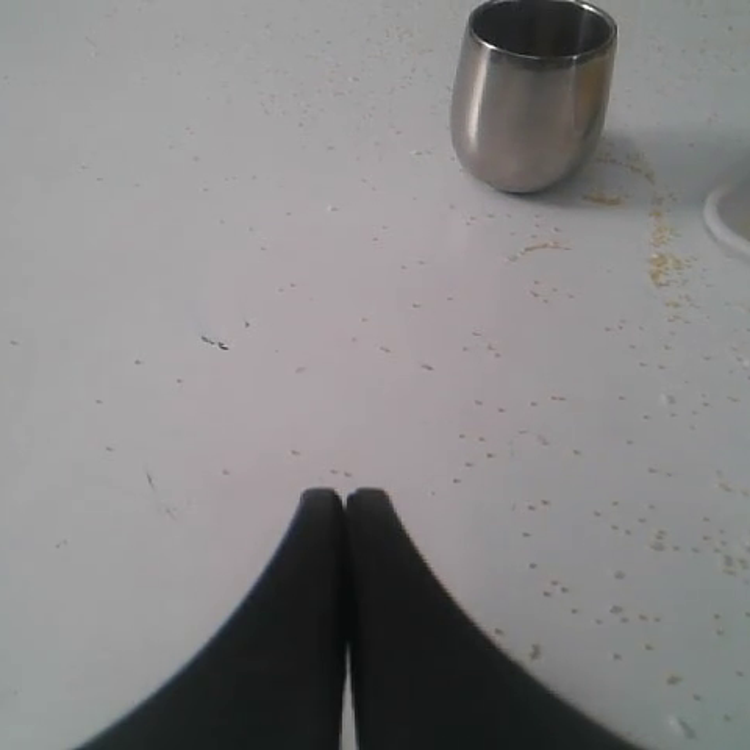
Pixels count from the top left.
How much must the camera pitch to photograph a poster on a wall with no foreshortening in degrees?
48
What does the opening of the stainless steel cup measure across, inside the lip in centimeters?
6.0
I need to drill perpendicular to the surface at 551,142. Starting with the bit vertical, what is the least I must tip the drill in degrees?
87
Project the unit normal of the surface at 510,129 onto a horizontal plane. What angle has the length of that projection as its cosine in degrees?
1
